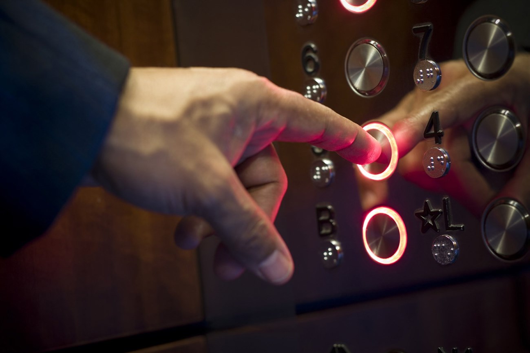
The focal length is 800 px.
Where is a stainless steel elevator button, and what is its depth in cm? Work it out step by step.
Pixel: (489, 47)
Edges: (489, 15), (489, 79)
Size in pixels = 79 − 15 = 64 px
Actual size ≈ 2.9 cm
Distance = focal length × actual size / size in pixels = 800 × 2.9 / 64 = 36.2 cm
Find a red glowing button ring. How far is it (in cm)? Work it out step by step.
Pixel: (385, 153)
Edges: (379, 179), (383, 123)
Size in pixels = √((383 − 379)² + (179 − 123)²) = 56 px
Actual size ≈ 3.0 cm
Distance = focal length × actual size / size in pixels = 800 × 3.0 / 56 = 42.9 cm
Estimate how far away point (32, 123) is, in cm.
33.1
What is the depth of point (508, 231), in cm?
36.4
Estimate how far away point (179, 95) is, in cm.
34.6
